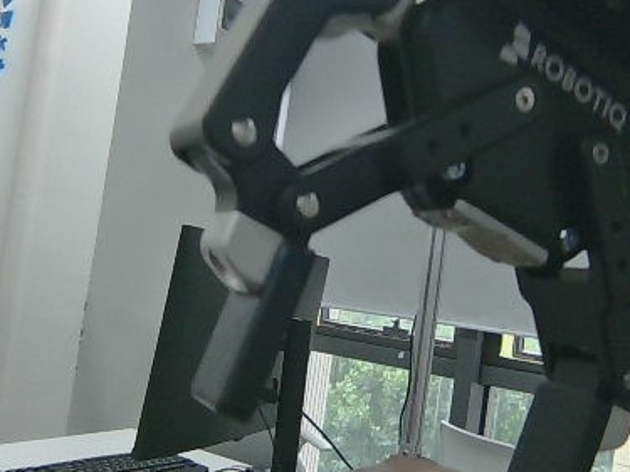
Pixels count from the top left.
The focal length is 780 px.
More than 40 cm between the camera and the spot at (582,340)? nope
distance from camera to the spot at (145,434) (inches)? The spot at (145,434) sits about 39.6 in away.
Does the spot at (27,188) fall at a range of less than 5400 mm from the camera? yep
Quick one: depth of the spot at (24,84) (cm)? I'd say 245.0 cm.
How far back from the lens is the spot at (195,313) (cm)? It's roughly 106.4 cm from the lens.
